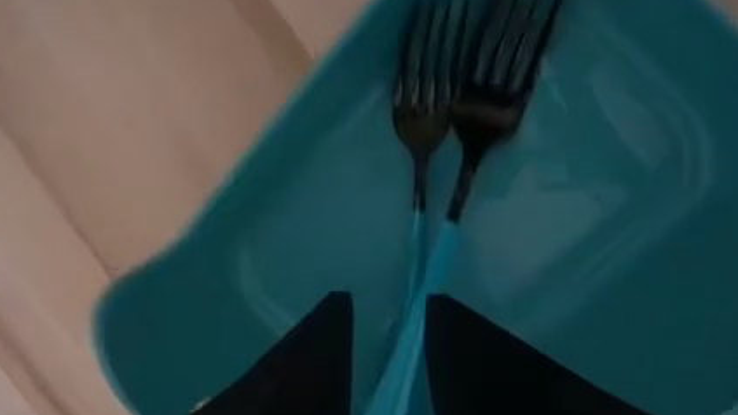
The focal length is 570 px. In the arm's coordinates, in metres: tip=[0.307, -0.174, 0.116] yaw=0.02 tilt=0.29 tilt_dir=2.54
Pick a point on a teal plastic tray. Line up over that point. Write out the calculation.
Teal plastic tray: at (681, 248)
Spot straight below the gripper: (443, 222)
Offset right in the picture: about 0.087 m
Offset up in the picture: about -0.007 m
Picture right, in the arm's axes = (cos(yaw), sin(yaw)) = (cos(0.02), sin(0.02)) = (1.000, 0.020)
Picture up, in the arm's axes = (-sin(yaw), cos(yaw)) = (-0.020, 1.000)
Move = offset right * picture right + offset up * picture up = 0.087 * (1.000, 0.020) + (-0.007) * (-0.020, 1.000) = (0.087, -0.005) m
New position = tip + move = (0.307, -0.174) + (0.087, -0.005) = (0.394, -0.179) m
Length of the move = sqrt(0.087^2 + (-0.005)^2) = 0.087 m
Lined up before moving (within 0.02 m)? 0.087 >= 0.02, so no
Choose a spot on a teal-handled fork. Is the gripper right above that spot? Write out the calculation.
Teal-handled fork: at (468, 89)
Spot straight below the gripper: (443, 222)
Offset right in the picture: about 0.009 m
Offset up in the picture: about 0.050 m
Picture right, in the arm's axes = (cos(yaw), sin(yaw)) = (cos(0.02), sin(0.02)) = (1.000, 0.020)
Picture up, in the arm's axes = (-sin(yaw), cos(yaw)) = (-0.020, 1.000)
Move = offset right * picture right + offset up * picture up = 0.009 * (1.000, 0.020) + 0.050 * (-0.020, 1.000) = (0.008, 0.050) m
New position = tip + move = (0.307, -0.174) + (0.008, 0.050) = (0.315, -0.124) m
Length of the move = sqrt(0.008^2 + 0.050^2) = 0.051 m
Lined up (within 0.02 m)? 0.051 >= 0.02, so no
